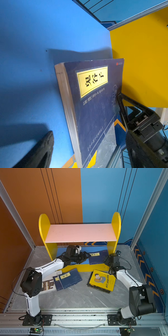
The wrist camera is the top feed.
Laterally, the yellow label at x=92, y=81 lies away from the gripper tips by 5 millimetres right.
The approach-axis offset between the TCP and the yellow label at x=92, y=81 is 55 millimetres.
